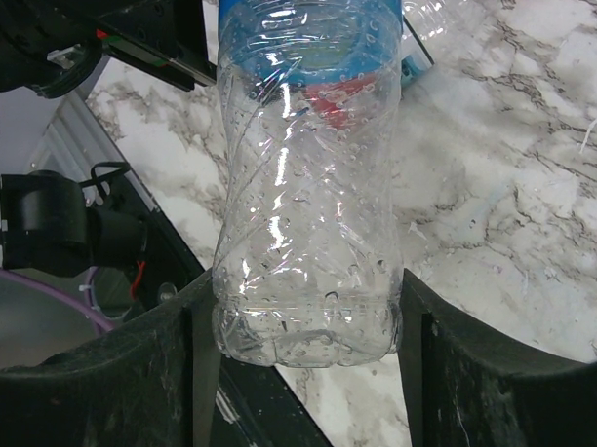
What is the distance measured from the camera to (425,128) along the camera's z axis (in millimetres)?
332

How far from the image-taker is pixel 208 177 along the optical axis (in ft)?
1.510

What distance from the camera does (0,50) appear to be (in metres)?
0.199

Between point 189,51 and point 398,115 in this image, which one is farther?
point 398,115

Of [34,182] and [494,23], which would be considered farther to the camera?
[34,182]

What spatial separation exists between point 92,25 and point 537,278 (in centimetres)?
28.4

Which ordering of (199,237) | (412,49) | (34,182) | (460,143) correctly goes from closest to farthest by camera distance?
(412,49), (460,143), (34,182), (199,237)

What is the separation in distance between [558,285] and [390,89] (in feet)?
0.715

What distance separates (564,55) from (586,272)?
15.2 centimetres

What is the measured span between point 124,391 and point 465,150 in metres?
0.299

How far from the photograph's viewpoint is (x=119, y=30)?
14.9 centimetres

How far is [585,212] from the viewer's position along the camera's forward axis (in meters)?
0.263

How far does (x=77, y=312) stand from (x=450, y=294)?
0.468m

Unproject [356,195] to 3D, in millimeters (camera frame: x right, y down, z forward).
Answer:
(16, -8, 114)

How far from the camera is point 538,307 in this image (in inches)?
10.68

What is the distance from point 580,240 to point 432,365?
233 mm

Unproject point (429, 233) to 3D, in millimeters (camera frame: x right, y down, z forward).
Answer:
(102, 8, 320)

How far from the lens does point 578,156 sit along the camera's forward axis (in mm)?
269

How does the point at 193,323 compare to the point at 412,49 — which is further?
the point at 412,49

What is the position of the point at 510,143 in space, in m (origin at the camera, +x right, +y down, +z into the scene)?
(0.154, -0.058, 0.294)

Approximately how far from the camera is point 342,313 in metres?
0.108

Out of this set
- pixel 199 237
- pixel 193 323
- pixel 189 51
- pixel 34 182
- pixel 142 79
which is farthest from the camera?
pixel 142 79

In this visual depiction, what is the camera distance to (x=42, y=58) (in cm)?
20.5
